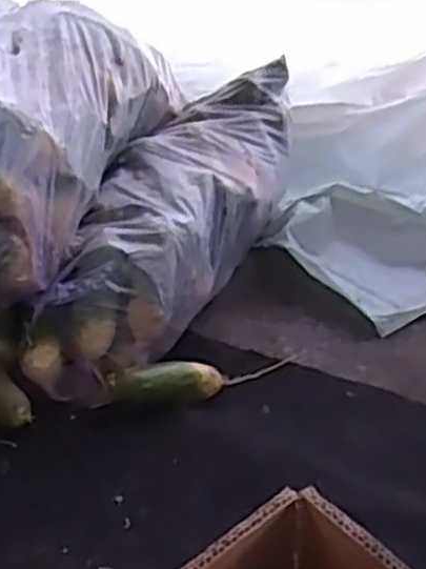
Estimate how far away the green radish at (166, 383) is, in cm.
110.7
